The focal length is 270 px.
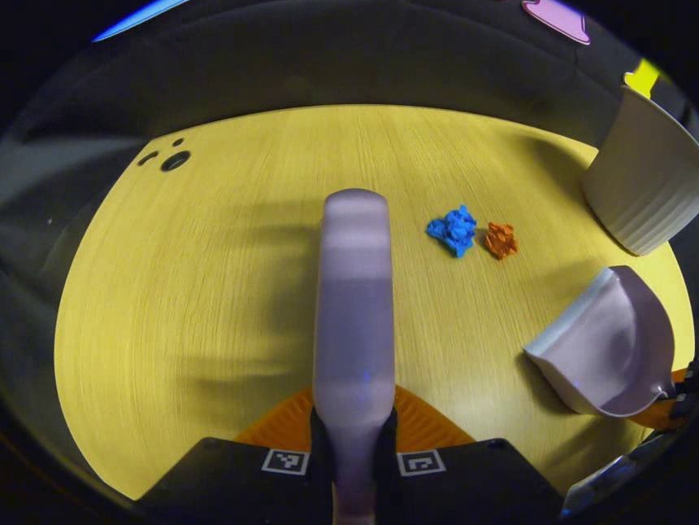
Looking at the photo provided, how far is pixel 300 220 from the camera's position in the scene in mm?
238

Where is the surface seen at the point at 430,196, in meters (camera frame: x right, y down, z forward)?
(0.084, -0.079, 0.255)

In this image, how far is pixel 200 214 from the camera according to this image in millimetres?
244

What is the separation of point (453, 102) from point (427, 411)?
49.2cm

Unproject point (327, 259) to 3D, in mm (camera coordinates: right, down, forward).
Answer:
(-11, -2, 128)

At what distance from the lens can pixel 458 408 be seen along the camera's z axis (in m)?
0.156

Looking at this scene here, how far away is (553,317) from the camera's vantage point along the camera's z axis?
18.8 centimetres

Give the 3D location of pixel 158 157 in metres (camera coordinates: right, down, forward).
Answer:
(-0.321, -0.203, 0.315)

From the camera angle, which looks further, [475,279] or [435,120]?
[435,120]

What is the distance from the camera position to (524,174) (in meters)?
0.288

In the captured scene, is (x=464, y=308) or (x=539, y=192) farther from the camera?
(x=539, y=192)

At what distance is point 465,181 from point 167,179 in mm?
388

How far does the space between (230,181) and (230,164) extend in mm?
42

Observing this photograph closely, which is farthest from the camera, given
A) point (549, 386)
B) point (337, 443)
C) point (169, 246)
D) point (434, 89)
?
point (434, 89)

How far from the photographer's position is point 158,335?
17.5cm

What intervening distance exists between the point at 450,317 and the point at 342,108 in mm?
384

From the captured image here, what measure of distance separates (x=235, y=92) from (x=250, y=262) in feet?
1.081

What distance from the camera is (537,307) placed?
193mm

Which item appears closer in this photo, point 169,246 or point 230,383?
point 230,383

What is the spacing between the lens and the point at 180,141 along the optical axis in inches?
13.08

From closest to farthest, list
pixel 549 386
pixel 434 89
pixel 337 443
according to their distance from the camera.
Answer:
1. pixel 337 443
2. pixel 549 386
3. pixel 434 89

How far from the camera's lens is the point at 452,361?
0.570 ft

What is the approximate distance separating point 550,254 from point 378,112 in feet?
1.109
